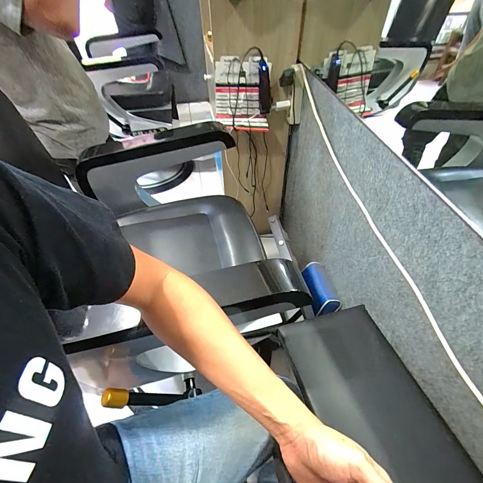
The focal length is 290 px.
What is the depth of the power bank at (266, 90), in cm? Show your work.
Edges: (263, 58), (266, 114)
Actual size ~ 20.3 cm
Size in the image = sqrt((266 - 263)**2 + (114 - 58)**2) = 56 px
Distance = focal length * actual size / size in the image = 290 * 20.3 / 56 = 105.1 cm
